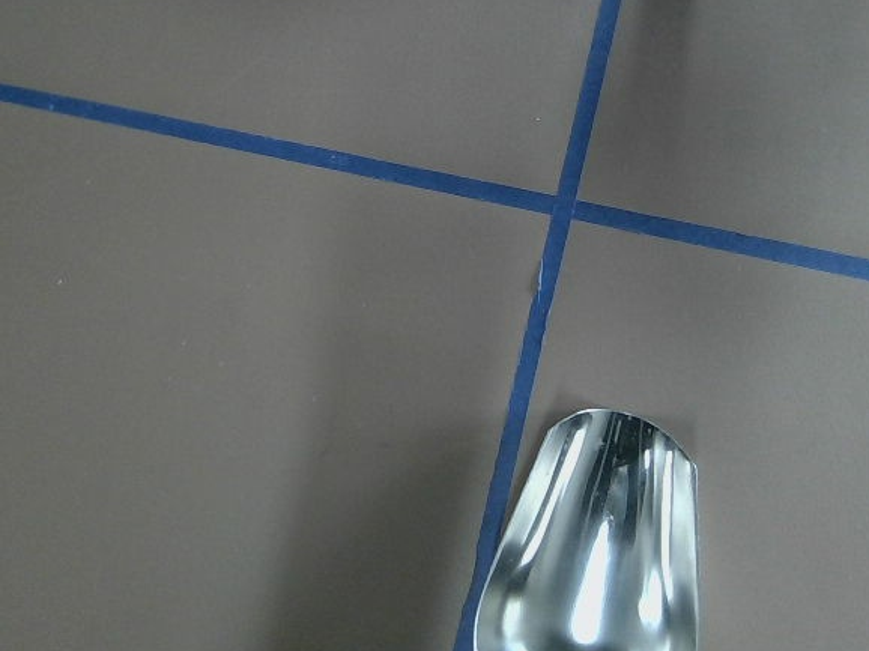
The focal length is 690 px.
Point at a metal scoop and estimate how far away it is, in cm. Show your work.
Position in the image: (593, 573)
Edges: (504, 532), (695, 532)
Span in pixels = 695 - 504 = 191 px
Real span ~ 8.9 cm
Depth = focal length * real span / span in pixels = 690 * 8.9 / 191 = 32.2 cm
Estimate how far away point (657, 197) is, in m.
0.346
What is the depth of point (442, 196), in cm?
35.8
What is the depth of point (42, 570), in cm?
37.5
